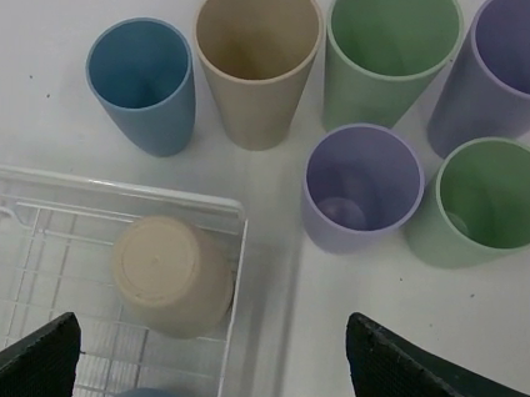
Which sideways direction should the gripper take to stay clear of the green cup near (395, 26)?
left
gripper needs to avoid the blue cup near (139, 66) — move left or right?
right
Which way must the small matte purple cup near (364, 176) move to reach the blue cup near (139, 66), left or right?
left
In the image, should the small matte purple cup near (364, 176) move up or down to reach the blue cup near (139, 66)?
up
